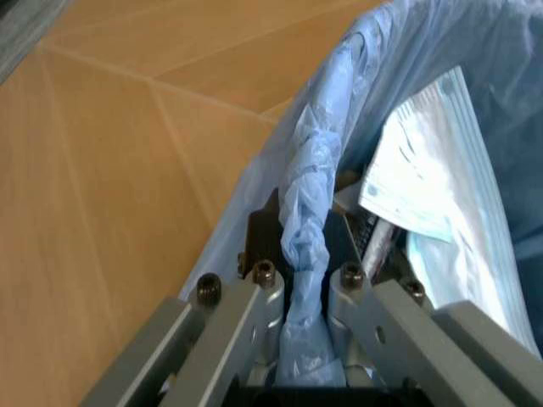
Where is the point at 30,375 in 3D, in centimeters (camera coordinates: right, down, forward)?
(-26.5, 14.1, 30.3)

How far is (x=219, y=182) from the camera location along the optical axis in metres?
0.419

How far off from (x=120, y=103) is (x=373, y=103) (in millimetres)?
428

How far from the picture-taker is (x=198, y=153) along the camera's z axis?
0.435 meters

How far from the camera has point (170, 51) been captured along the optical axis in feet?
1.680

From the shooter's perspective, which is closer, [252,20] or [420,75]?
[420,75]

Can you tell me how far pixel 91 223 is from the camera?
375mm

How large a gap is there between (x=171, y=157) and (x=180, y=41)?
20.5 centimetres

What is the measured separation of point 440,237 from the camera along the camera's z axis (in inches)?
7.14

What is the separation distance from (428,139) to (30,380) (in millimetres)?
429

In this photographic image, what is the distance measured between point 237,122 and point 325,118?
36.1 centimetres

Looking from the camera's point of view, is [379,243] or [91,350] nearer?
[379,243]

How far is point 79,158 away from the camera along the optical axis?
40.9 centimetres

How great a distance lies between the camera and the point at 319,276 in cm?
9.6

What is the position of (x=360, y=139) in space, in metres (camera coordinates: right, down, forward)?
(0.062, -0.034, 0.188)

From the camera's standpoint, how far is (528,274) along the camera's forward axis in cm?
19.1

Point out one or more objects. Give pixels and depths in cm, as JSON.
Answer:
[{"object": "white-blue packet", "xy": [423, 181], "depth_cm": 18.3}, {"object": "folded blue bag", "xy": [312, 181], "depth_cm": 10.8}]

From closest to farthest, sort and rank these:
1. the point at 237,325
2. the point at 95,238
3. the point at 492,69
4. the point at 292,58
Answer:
the point at 237,325 < the point at 492,69 < the point at 95,238 < the point at 292,58
